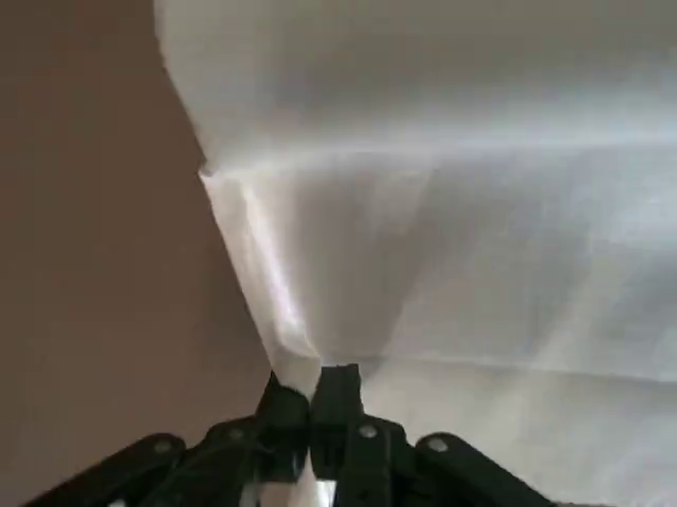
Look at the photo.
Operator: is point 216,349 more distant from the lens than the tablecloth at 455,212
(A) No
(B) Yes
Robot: (B) Yes
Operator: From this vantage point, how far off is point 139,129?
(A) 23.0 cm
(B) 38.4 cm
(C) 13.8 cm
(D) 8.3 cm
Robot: (C) 13.8 cm
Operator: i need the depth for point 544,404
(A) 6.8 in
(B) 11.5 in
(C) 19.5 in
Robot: (A) 6.8 in
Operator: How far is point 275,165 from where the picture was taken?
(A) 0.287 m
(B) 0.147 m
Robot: (B) 0.147 m
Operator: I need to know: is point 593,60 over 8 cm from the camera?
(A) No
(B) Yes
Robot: (B) Yes
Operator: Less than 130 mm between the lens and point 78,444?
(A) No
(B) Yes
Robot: (A) No
